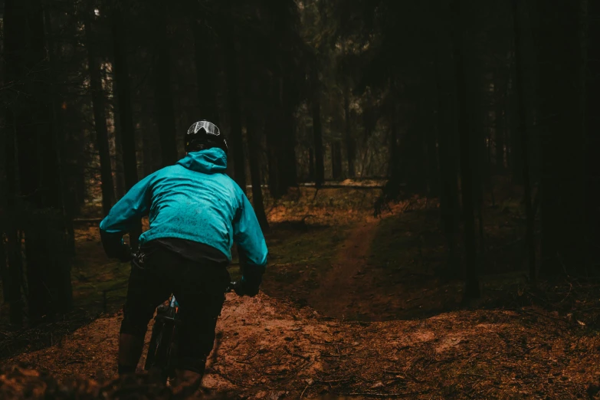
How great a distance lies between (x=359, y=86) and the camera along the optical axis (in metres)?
16.7

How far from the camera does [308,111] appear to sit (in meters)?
31.8

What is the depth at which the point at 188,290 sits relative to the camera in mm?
3375

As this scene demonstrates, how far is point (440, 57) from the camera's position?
13.6 m

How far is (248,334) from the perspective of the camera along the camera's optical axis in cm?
696

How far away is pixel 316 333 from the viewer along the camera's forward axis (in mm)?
6824

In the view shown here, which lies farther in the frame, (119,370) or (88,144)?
(88,144)

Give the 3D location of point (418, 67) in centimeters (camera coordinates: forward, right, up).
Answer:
(1538, 353, 395)

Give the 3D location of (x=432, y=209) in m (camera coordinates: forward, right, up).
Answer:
(18.23, 4.70, -0.34)

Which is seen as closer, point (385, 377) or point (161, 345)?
point (161, 345)

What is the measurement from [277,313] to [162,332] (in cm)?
465

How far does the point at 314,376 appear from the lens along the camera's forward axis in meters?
5.44

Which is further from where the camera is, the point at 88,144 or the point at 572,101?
the point at 88,144

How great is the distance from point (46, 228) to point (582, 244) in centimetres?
800

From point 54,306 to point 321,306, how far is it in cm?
514

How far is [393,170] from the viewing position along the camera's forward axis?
622 inches

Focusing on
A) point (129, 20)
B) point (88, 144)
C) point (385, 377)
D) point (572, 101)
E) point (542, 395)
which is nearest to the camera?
point (542, 395)

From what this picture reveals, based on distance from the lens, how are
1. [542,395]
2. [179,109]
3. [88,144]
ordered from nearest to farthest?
1. [542,395]
2. [179,109]
3. [88,144]

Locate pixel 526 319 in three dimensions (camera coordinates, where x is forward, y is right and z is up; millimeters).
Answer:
(6125, 2692, -1419)

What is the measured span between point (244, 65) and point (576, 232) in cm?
1358

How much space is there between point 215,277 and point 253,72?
16274mm

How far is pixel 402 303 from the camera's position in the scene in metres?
10.7

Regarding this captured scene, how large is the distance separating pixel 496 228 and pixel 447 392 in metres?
11.3
